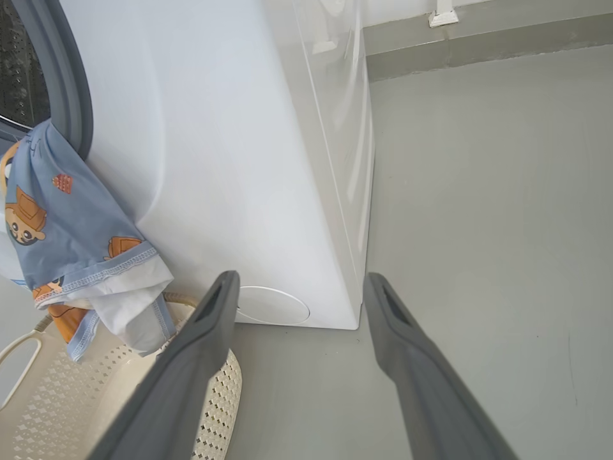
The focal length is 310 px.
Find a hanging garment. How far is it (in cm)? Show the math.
Location: (62, 230)
Opposite edges: (26, 285), (128, 216)
Span in pixels = sqrt((128 - 26)^2 + (285 - 216)^2) = 123 px
True span: about 11.9 cm
Depth = focal length * true span / span in pixels = 310 * 11.9 / 123 = 30.0 cm
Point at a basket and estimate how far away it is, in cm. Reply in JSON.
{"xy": [227, 383], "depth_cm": 35.0}
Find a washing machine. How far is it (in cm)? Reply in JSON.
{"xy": [215, 160], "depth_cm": 21.7}
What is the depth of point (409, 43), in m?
0.721
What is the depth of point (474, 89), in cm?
66.0
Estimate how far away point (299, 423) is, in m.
0.357
